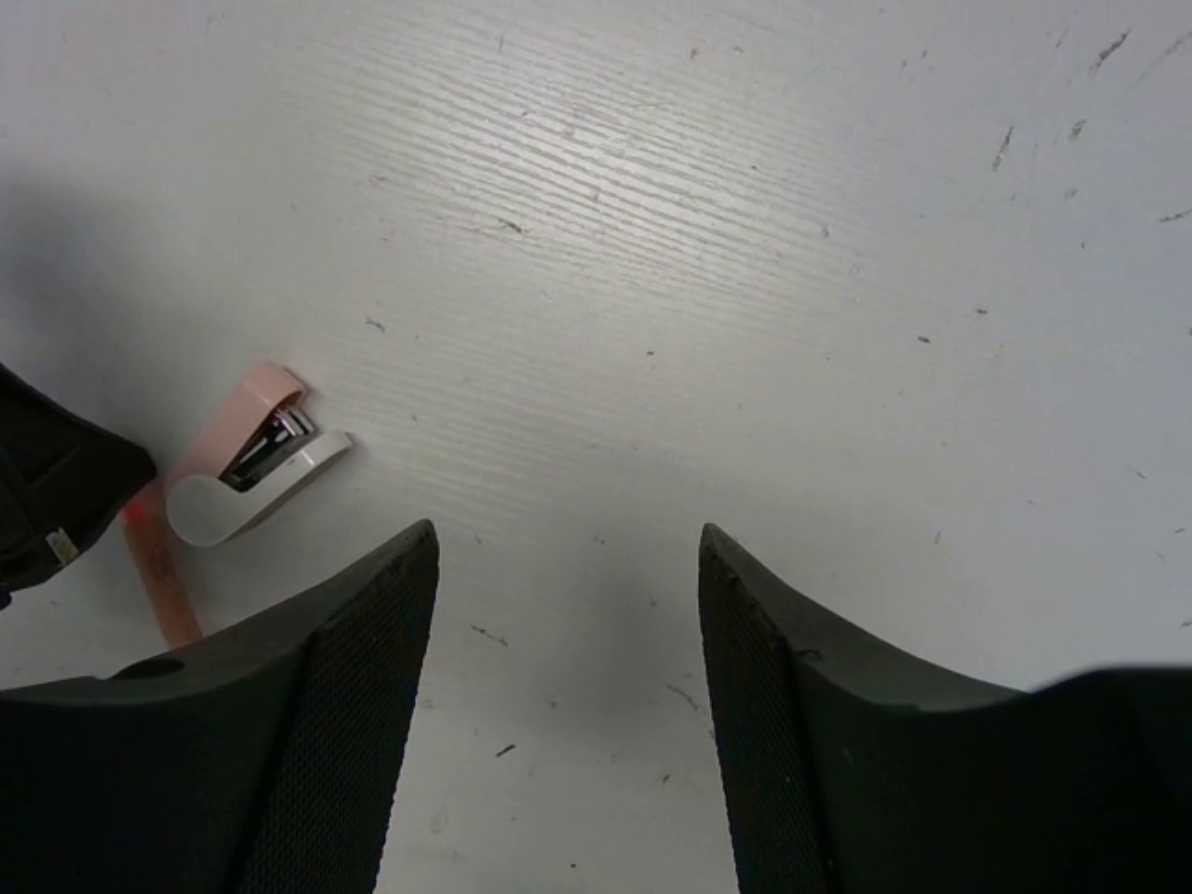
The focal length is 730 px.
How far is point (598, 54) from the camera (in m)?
0.25
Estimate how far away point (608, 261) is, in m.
0.26
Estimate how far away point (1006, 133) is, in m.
0.25
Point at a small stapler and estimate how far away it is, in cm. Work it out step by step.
Pixel: (257, 451)
Endpoints: (169, 521), (301, 409)
Size in pixels = √((301 − 169)² + (521 − 409)²) = 173 px
True size ≈ 6.0 cm
Depth = focal length × true size ÷ size in pixels = 730 × 6.0 ÷ 173 = 25.3 cm
